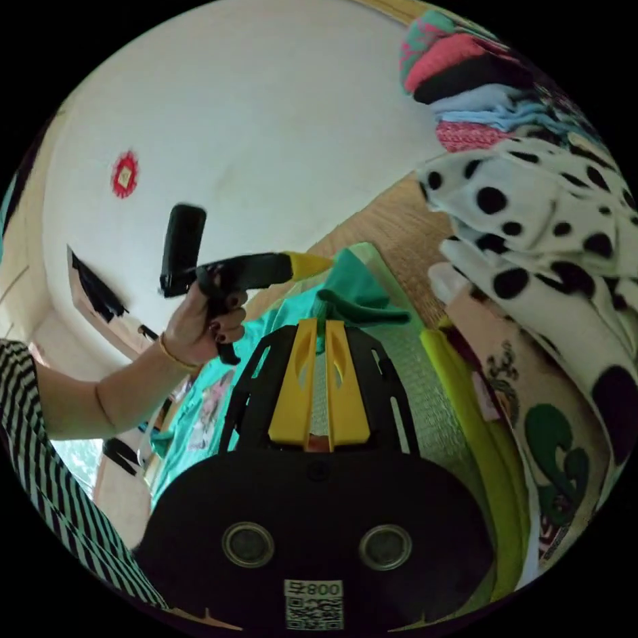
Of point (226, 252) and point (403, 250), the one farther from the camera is point (226, 252).
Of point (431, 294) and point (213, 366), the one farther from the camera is point (213, 366).
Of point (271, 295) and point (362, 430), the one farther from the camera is point (271, 295).
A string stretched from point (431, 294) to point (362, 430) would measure 0.232 m.
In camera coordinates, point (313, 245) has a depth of 0.832 m.
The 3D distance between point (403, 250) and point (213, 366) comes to 0.857 m.
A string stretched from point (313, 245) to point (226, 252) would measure 0.448 m.
